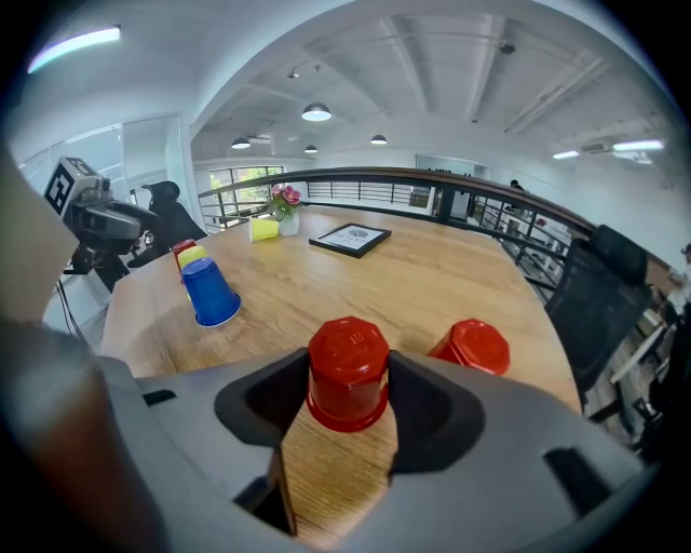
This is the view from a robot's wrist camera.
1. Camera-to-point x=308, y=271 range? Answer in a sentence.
From the viewpoint of this photo, point x=308, y=271 is 0.300m away.
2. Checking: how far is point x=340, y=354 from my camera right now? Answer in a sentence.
The camera is separated from point x=340, y=354 by 0.086m.
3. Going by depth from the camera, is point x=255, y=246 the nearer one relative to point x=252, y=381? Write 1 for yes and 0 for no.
0
